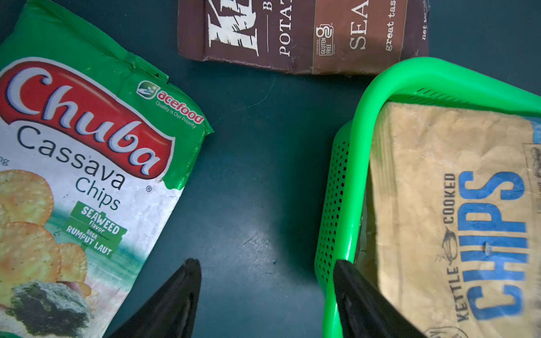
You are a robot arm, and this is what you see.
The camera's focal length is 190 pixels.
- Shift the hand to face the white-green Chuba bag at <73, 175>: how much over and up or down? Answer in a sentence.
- Go 172 mm left and 4 mm up.
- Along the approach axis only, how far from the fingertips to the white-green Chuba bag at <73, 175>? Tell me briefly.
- About 83 mm.
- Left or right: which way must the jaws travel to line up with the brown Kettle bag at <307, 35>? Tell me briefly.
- Right, that's it.
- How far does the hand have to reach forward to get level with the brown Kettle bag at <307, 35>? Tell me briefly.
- Still 188 mm.
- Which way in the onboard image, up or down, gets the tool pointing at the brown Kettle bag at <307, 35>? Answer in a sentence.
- Go up to aim at the brown Kettle bag at <307, 35>.
